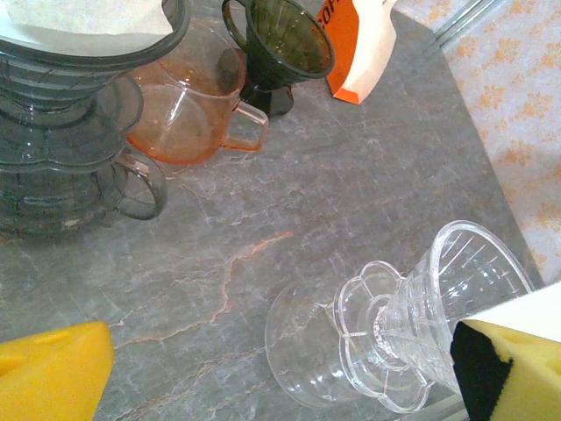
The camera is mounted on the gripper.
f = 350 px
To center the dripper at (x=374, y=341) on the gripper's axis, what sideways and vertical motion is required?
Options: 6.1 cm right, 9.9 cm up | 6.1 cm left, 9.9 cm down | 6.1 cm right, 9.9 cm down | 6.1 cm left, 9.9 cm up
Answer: 6.1 cm right, 9.9 cm down
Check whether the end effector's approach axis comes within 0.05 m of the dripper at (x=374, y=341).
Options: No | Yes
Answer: No
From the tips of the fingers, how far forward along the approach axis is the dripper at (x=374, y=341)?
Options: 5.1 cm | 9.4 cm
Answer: 9.4 cm
